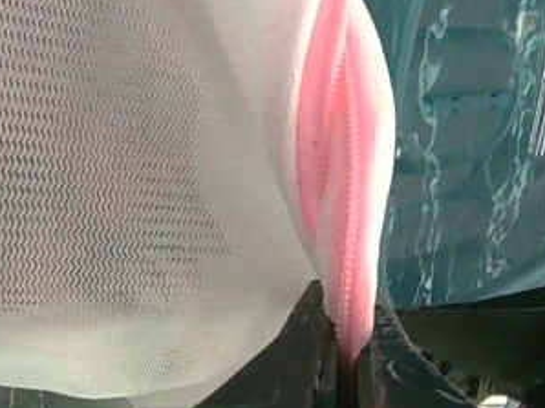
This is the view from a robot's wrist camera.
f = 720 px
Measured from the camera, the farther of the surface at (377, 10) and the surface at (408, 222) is the surface at (408, 222).
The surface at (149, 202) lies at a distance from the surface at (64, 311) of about 31 mm.
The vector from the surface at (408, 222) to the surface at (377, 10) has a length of 197 mm.
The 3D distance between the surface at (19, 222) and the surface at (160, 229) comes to 30 mm.
